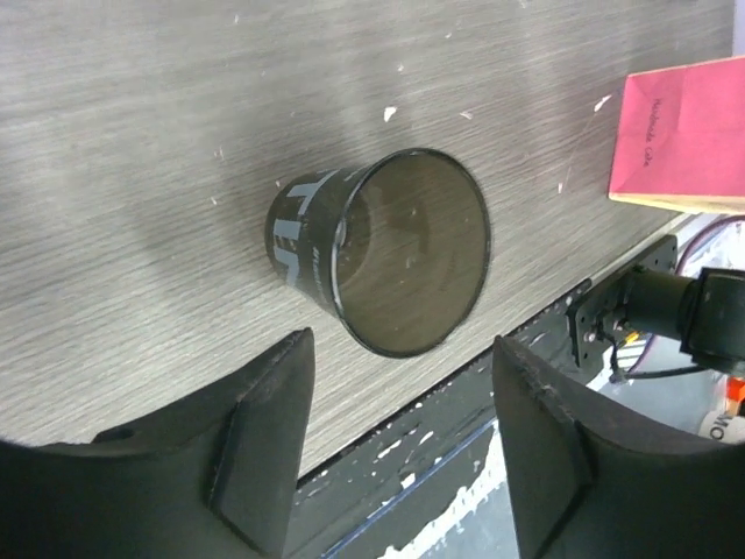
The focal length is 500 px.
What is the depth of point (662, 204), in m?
0.48
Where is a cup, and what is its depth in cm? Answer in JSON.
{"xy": [377, 227], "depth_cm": 27.4}
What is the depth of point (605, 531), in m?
0.06
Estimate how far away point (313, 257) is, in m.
0.20
